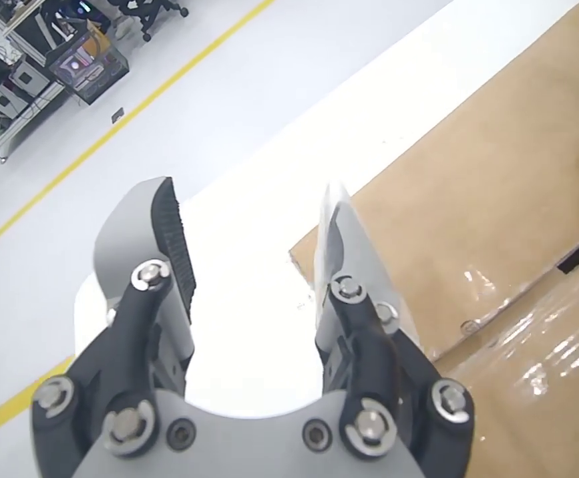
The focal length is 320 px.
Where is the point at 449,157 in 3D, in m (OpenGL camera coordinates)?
(0.115, 0.059, -0.236)

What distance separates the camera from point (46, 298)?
1556 mm

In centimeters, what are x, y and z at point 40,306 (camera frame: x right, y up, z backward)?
(-131.7, -36.7, -155.1)

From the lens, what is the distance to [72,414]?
6.3 cm

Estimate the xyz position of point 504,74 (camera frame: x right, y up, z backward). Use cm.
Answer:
(16.4, 12.4, -24.2)

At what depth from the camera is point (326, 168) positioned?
18.50 inches

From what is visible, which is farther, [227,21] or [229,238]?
[227,21]

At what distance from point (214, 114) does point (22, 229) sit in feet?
5.26

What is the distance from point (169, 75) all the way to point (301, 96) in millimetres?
1116

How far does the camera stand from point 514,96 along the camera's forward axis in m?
0.23

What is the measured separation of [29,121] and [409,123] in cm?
337.3

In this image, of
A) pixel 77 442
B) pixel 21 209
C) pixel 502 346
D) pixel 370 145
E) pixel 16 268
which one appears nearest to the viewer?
pixel 77 442

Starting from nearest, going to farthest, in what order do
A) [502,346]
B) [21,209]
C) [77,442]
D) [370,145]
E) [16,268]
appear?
1. [77,442]
2. [502,346]
3. [370,145]
4. [16,268]
5. [21,209]

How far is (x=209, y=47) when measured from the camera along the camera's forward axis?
1.91 meters

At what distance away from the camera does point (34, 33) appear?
2.04 m

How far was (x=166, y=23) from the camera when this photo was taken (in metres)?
2.34

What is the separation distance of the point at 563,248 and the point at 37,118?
377.3 centimetres

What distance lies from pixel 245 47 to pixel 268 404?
1.91 metres

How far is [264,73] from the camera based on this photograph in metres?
1.58

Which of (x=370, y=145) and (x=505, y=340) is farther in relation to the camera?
(x=370, y=145)

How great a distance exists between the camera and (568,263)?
0.634ft

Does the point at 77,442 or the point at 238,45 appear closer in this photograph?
the point at 77,442

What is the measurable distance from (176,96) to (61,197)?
3.356 feet
